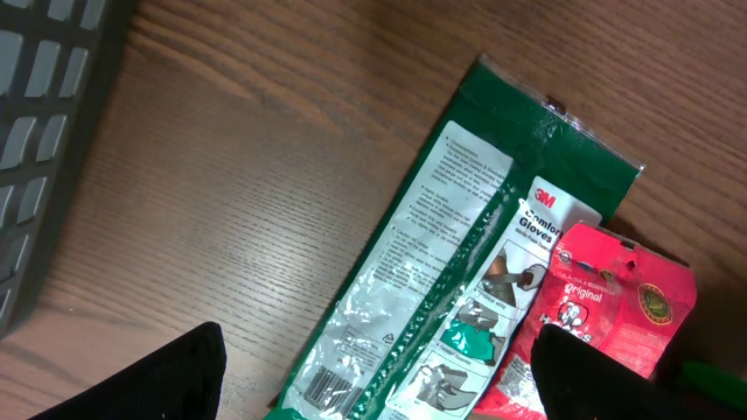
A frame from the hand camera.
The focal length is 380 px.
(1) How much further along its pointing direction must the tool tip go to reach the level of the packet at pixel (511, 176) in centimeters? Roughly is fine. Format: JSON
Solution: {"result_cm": 16}
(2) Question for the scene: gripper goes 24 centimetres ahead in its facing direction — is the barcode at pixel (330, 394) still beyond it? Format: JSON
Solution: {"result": false}
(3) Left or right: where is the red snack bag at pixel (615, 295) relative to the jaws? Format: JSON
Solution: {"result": "right"}
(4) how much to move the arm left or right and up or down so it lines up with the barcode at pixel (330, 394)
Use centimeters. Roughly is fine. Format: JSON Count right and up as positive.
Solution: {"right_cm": -3, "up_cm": -17}
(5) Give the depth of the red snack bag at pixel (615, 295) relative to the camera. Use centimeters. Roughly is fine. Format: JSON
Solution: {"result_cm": 25}
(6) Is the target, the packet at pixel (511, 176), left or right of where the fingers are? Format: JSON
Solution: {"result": "right"}
